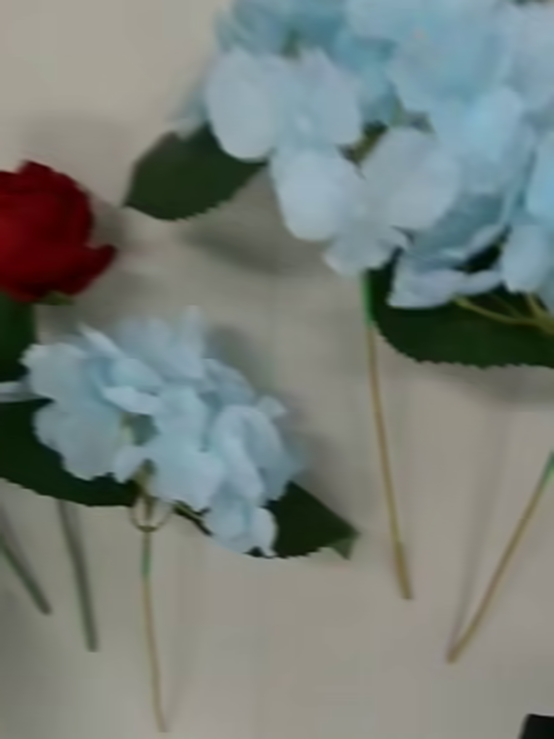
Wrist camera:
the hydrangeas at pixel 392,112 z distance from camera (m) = 0.246
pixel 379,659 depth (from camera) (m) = 0.375
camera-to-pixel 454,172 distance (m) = 0.225
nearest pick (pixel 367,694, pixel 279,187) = pixel 279,187
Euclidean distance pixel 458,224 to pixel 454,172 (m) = 0.024
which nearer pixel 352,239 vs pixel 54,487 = pixel 352,239
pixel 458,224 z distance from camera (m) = 0.244
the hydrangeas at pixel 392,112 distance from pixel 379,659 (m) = 0.292
